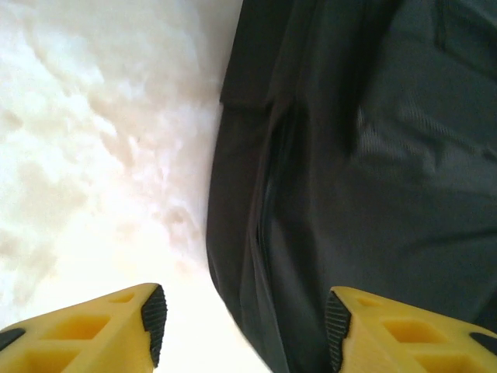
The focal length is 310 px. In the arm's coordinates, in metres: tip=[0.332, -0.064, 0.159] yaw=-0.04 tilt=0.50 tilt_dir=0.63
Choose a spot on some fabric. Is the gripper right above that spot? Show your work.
Fabric: at (354, 167)
Spot straight below the gripper: (167, 205)
Gap right in the image ≈ 0.091 m
Gap up in the image ≈ 0.035 m
Image right, in the arm's axes = (cos(yaw), sin(yaw)) = (cos(-0.04), sin(-0.04)) = (0.999, -0.040)
Image up, in the arm's axes = (-sin(yaw), cos(yaw)) = (0.040, 0.999)
Move = gap right × image right + gap up × image up = 0.091 × (0.999, -0.040) + 0.035 × (0.040, 0.999) = (0.092, 0.031) m
New position = tip + move = (0.332, -0.064) + (0.092, 0.031) = (0.424, -0.033) m
Length of the move = √(0.092² + 0.031²) = 0.097 m
Lined up (within 0.02 m)? 0.097 ≥ 0.02, so no
